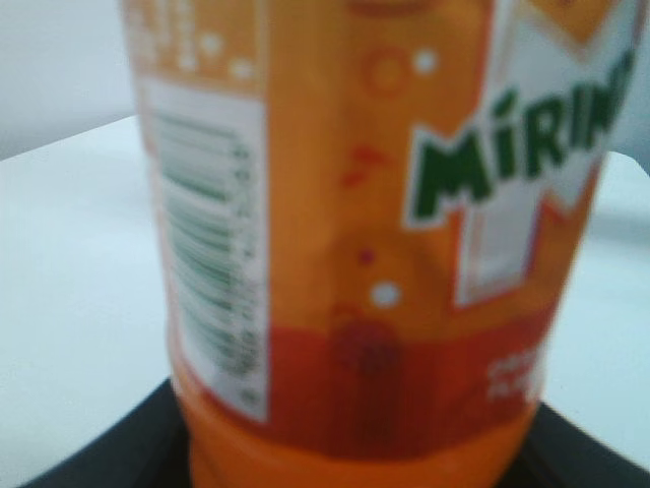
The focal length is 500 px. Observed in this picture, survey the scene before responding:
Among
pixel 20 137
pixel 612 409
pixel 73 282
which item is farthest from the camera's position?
pixel 20 137

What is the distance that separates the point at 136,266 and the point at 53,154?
6.49 inches

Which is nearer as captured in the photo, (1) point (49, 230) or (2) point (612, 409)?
(2) point (612, 409)

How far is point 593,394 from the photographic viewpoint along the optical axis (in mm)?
190

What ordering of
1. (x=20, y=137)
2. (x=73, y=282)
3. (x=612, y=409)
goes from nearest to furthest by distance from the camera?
(x=612, y=409)
(x=73, y=282)
(x=20, y=137)

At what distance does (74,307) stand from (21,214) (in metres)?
0.103

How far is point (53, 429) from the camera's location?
0.641 ft

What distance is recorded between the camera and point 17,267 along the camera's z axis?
275mm

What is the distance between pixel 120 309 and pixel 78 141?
222 millimetres

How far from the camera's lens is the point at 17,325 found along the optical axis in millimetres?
239

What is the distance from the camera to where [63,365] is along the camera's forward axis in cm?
22.3

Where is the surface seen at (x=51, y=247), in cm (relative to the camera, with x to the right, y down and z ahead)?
(-16.2, 1.1, 29.4)

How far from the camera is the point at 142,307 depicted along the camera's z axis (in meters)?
0.263

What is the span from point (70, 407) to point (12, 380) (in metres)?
0.030

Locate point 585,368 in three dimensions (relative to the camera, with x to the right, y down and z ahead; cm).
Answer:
(10.4, 5.6, 20.2)

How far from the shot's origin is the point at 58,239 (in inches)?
11.89

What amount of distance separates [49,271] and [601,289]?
0.294 meters

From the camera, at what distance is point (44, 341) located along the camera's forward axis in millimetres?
233

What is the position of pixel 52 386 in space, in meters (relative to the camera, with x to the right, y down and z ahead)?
(-0.116, 0.066, 0.212)

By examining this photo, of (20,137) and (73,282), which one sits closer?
(73,282)

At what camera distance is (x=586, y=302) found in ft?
0.802

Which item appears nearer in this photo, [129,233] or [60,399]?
[60,399]

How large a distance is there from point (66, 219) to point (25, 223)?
0.022 metres
